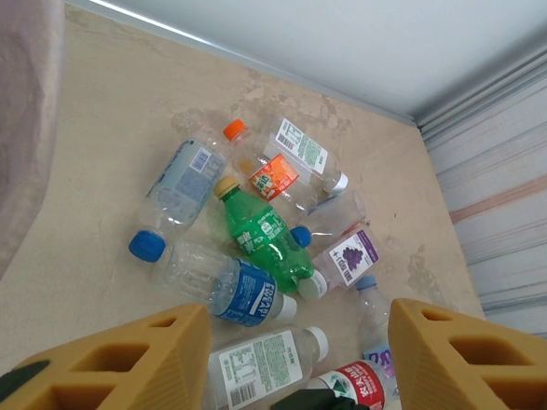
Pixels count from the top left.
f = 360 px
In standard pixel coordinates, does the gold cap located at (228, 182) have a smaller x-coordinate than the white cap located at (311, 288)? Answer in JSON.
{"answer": "yes"}

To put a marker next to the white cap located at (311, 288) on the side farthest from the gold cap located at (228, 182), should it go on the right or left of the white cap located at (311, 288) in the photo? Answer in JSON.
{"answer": "right"}

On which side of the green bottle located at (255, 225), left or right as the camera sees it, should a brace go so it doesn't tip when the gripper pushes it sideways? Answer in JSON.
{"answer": "left"}

